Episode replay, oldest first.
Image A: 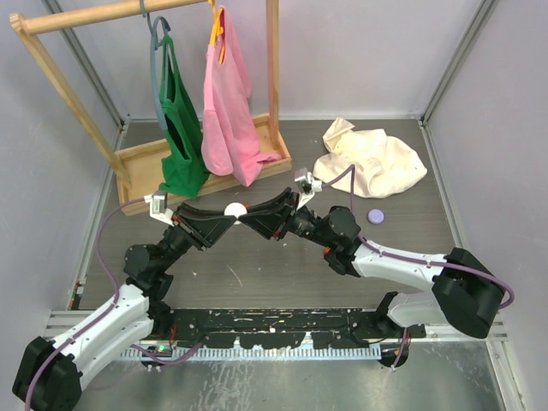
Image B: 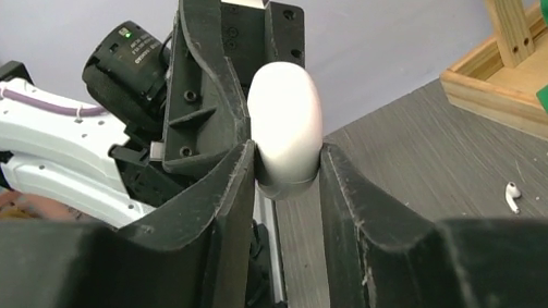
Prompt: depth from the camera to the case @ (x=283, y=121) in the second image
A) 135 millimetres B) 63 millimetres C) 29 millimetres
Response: A

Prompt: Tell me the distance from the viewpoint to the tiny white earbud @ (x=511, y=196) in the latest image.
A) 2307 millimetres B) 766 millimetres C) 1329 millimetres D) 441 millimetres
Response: D

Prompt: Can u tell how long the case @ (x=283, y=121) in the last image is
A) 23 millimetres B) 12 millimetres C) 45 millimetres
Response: C

